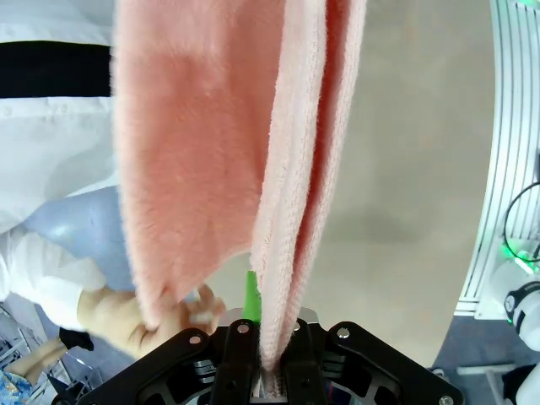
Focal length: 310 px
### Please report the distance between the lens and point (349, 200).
21.5 inches

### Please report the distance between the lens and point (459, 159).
18.5 inches

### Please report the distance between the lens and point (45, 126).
12.8 inches

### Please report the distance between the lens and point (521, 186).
22.1 inches

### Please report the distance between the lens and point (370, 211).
21.3 inches

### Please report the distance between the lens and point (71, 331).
88.6 inches

